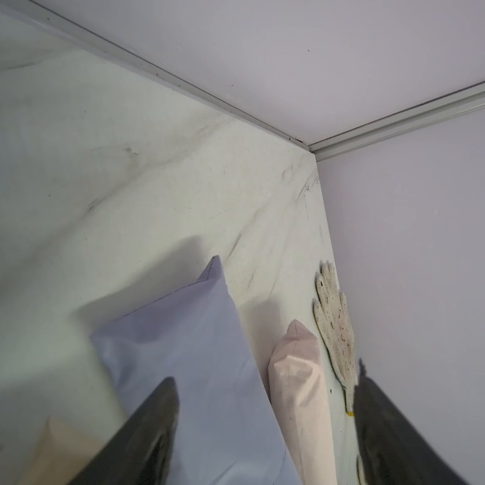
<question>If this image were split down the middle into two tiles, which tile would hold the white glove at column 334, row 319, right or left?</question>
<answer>right</answer>
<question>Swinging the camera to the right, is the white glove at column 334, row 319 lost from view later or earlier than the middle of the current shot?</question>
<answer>later</answer>
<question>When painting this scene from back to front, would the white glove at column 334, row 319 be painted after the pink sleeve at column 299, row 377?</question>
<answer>no</answer>
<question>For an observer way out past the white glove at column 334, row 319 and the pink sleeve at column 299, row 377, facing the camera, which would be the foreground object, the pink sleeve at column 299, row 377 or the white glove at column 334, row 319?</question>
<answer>the white glove</answer>
